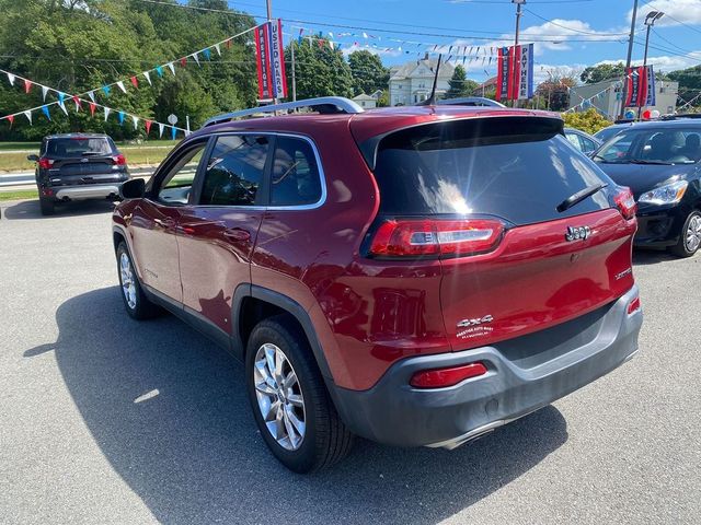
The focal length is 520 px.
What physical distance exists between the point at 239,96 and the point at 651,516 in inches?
3237

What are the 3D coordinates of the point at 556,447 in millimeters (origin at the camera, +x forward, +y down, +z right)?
(2844, 1018, 1133)

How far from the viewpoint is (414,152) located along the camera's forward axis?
89.3 inches

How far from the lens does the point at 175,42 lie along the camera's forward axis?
230 ft

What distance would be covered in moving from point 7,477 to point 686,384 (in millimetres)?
4155

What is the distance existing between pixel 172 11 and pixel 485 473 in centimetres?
8702

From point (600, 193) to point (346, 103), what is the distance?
1.42 meters

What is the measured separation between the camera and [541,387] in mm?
2328

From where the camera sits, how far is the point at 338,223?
226 centimetres

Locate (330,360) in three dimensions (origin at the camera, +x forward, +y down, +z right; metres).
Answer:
(2.30, 0.43, -0.09)

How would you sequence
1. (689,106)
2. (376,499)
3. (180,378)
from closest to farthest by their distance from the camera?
(376,499), (180,378), (689,106)

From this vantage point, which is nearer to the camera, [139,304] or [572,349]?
[572,349]

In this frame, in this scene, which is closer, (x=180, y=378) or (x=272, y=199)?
(x=272, y=199)

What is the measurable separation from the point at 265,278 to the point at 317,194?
53 cm

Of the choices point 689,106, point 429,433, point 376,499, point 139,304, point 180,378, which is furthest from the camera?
point 689,106

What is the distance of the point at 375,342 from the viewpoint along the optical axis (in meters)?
2.11

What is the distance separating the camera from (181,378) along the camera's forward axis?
3.83 meters

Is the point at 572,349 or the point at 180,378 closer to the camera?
the point at 572,349

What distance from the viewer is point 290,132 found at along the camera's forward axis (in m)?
2.77

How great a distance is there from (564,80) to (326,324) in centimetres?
8282

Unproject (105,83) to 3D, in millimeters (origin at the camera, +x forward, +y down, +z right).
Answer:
(49156, -16980, -23211)

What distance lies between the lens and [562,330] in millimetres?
2494

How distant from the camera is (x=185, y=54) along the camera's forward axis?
7138 cm
